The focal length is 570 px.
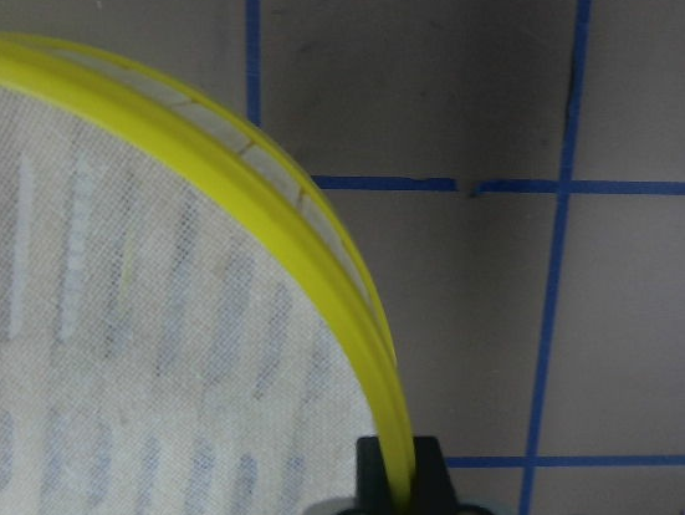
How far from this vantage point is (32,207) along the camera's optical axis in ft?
0.46

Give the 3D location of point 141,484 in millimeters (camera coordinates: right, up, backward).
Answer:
(-60, -67, -171)

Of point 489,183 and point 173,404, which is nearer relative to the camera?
point 173,404

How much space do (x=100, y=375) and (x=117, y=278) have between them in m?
0.03

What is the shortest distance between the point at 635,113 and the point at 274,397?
38.6 centimetres

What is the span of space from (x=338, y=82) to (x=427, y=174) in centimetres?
9.4

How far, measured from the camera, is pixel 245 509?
17.8cm

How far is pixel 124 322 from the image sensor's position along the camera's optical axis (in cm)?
15.2

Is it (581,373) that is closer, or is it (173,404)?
(173,404)

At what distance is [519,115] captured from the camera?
1.393ft

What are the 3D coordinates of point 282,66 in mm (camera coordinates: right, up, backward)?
(-43, 137, -414)

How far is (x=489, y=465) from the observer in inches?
19.45

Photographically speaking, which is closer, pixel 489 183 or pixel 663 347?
pixel 489 183

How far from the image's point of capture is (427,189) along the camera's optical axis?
1.433ft

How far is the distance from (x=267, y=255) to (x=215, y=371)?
0.125 feet

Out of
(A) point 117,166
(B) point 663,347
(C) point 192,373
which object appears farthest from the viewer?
(B) point 663,347

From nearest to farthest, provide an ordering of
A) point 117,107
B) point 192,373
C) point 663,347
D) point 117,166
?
point 117,107 < point 117,166 < point 192,373 < point 663,347

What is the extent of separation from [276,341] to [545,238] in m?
0.34

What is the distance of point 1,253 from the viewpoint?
0.14m

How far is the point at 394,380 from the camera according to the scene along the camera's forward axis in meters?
0.13

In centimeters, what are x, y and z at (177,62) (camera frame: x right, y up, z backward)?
(-11.8, 13.9, -41.2)

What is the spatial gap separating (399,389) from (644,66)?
1.305ft

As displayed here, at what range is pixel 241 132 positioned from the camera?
0.12 meters
